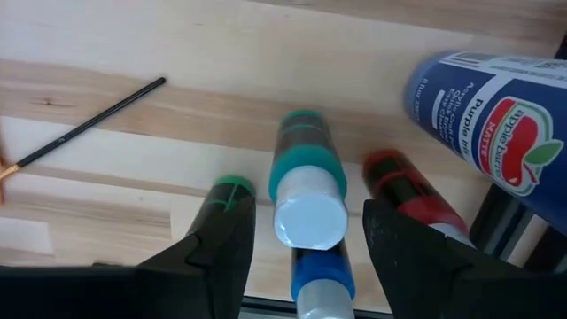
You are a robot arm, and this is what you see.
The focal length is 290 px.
If this image were mirrored top-to-bottom, would the apple label located at 496,115 then be to the left or right of the green bottle located at 232,188? right
If this photo were printed and then turned round through a full circle, which side would the apple label located at 496,115 be on, right or left? right
With fake shallow focus locked on the nearest part of the scene, which of the teal paint bottle located at 305,181 or the red bottle located at 403,181 would look softer? the red bottle
If a robot used the green bottle located at 232,188's position as its estimate of where the blue-banded bottle located at 323,275 is, which way would that estimate be off in the image, right or left? left
